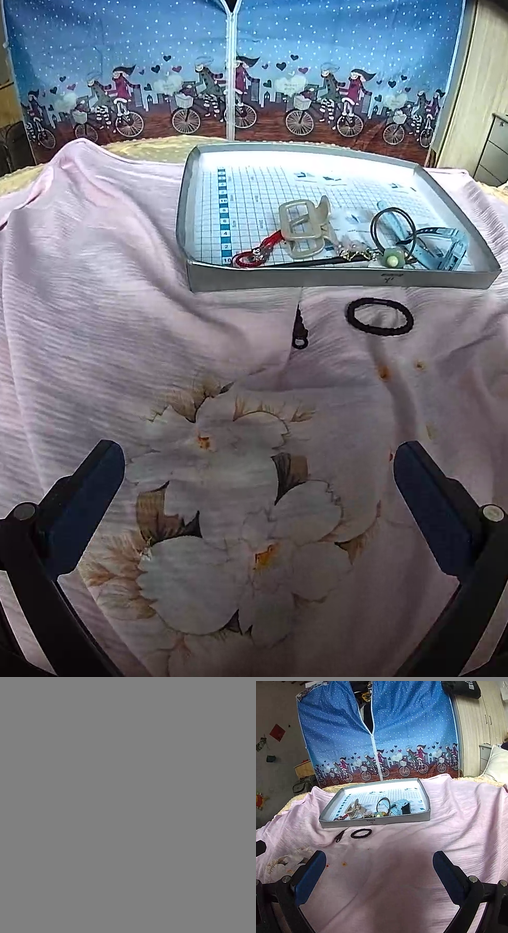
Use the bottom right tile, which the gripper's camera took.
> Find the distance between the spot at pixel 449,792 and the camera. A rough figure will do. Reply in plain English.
The spot at pixel 449,792 is at a depth of 37 centimetres.
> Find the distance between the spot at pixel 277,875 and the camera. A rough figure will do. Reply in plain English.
The spot at pixel 277,875 is at a depth of 18 centimetres.
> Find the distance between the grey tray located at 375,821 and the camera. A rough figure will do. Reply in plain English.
The grey tray located at 375,821 is at a depth of 35 centimetres.
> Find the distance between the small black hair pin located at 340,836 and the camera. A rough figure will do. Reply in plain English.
The small black hair pin located at 340,836 is at a depth of 34 centimetres.
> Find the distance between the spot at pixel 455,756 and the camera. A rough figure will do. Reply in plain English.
The spot at pixel 455,756 is at a depth of 100 centimetres.
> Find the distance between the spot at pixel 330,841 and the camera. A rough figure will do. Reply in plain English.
The spot at pixel 330,841 is at a depth of 32 centimetres.
